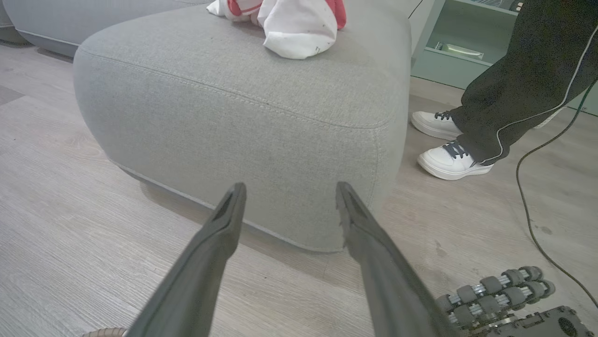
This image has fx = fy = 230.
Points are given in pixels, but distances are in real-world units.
line length point (x=239, y=47) to point (x=53, y=52) ... 56.3 inches
point (x=53, y=52) depth (from camera) ... 42.6 inches
point (x=490, y=172) camera range ... 30.7 inches
which farther point (x=239, y=47) or point (x=345, y=152) ... Point (x=239, y=47)
camera depth of point (x=182, y=155) ... 13.4 inches
point (x=349, y=295) to point (x=345, y=152) straight line ... 12.6 inches
